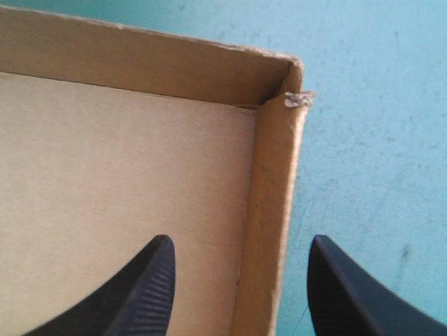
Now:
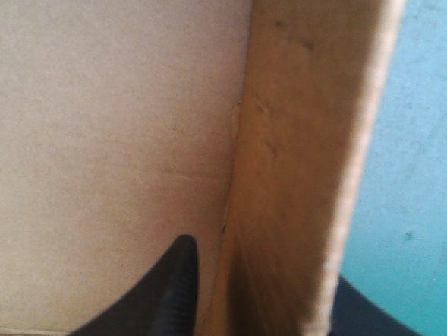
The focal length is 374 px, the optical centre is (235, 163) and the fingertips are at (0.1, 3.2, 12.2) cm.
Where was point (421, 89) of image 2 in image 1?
[360, 191]
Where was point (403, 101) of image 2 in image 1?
[349, 199]
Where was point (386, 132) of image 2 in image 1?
[340, 218]
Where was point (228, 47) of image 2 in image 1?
[240, 167]
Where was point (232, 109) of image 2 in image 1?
[243, 203]
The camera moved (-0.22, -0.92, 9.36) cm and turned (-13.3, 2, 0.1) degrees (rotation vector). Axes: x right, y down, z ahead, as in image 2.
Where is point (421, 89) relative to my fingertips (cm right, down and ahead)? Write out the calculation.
In image 1: (360, 191)
Lens distortion: small
With the camera's turn undone = (360, 191) rotated by (13.3, -2, -0.1) degrees = (347, 104)
Shift in x = 347 - 421 = -74 px
Pixels from centre = 347 - 235 = 112 px
Depth = (focal length * move right - pixels from centre * move ahead) / shift = (374 * (-0.22) - 112 * 9.36) / (-74) = (-82.28 - 1048.32) / (-74) = -1130.6 / (-74) = 15.3 cm
Right of the camera = (x - centre x) * depth / focal length = (421 - 235) * 15.3 / 374 = 7.6 cm
Down from the camera = (y - centre y) * depth / focal length = (89 - 163) * 15.3 / 374 = -3.0 cm
From the fingertips = (right, down, depth) - fingertips = (7.6, -3.0, 15.3) - (0.1, 3.2, 12.2) = (7.5, -6.2, 3.1) cm
Between the fingers? no
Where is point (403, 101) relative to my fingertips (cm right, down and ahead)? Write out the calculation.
In image 1: (349, 199)
Lens distortion: small
With the camera's turn undone = (349, 199) rotated by (13.3, -2, -0.1) degrees = (335, 112)
Shift in x = 335 - 403 = -68 px
Pixels from centre = 335 - 235 = 100 px
Depth = (focal length * move right - pixels from centre * move ahead) / shift = (374 * (-0.22) - 100 * 9.36) / (-68) = (-82.28 - 936) / (-68) = -1018.28 / (-68) = 15.0 cm
Right of the camera = (x - centre x) * depth / focal length = (403 - 235) * 15.0 / 374 = 6.7 cm
Down from the camera = (y - centre y) * depth / focal length = (101 - 163) * 15.0 / 374 = -2.5 cm
From the fingertips = (right, down, depth) - fingertips = (6.7, -2.5, 15.0) - (0.1, 3.2, 12.2) = (6.6, -5.7, 2.8) cm
Between the fingers? no
